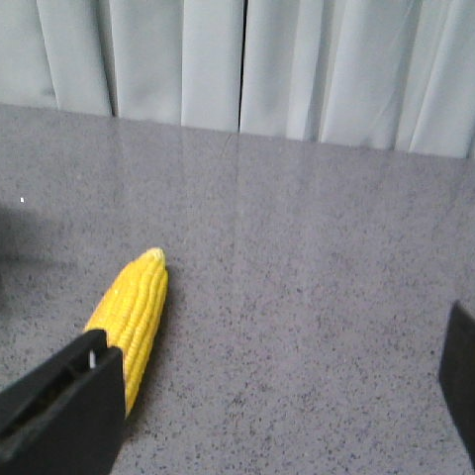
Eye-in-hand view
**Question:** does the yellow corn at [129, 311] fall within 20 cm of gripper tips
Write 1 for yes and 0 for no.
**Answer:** 0

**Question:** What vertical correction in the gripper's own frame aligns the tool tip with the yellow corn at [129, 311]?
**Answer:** down 11.3 cm

